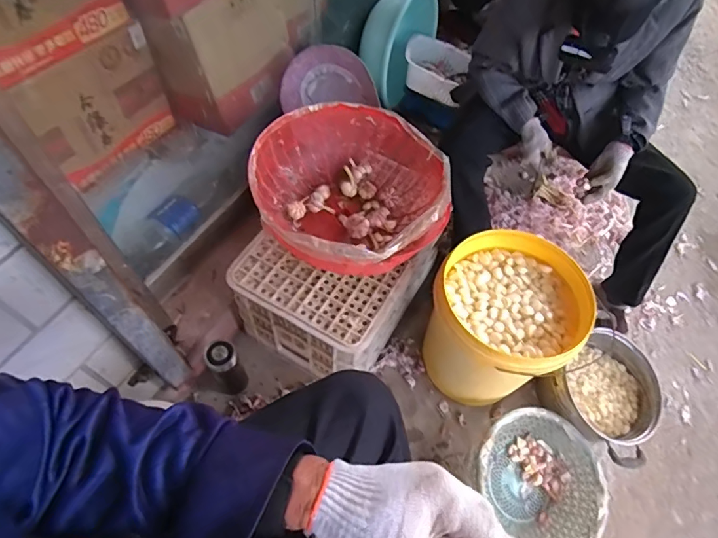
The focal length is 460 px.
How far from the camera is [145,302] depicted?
113.1 cm

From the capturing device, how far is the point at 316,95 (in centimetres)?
147.3

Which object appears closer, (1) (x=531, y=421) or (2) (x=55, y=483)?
(2) (x=55, y=483)

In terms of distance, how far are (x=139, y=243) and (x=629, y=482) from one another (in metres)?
1.61

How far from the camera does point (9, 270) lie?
0.65 meters

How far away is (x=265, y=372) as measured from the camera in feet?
4.37

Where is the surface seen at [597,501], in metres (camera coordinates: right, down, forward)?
(0.610, 0.597, 1.142)

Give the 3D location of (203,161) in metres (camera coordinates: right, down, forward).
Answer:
(-0.471, -0.327, 1.412)

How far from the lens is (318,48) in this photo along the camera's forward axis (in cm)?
132.0

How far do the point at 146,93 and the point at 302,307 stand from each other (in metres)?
0.81

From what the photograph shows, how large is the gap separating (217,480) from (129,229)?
1.27 metres

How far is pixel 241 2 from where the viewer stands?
4.090 feet

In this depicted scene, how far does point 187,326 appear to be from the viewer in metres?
1.26

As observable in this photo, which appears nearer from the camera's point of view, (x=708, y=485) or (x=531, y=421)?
(x=531, y=421)

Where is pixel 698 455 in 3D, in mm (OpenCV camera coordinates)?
(1113, 613, 1446)

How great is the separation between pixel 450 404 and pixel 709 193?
1.96 metres

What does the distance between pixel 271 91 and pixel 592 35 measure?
950 millimetres

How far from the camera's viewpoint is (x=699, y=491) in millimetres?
1385

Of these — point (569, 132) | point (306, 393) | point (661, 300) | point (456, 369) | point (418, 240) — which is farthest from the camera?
point (661, 300)

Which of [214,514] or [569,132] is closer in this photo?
[214,514]

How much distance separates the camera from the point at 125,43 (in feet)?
4.09

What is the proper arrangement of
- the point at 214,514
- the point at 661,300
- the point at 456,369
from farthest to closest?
the point at 661,300, the point at 456,369, the point at 214,514

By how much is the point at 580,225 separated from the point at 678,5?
2.593 ft
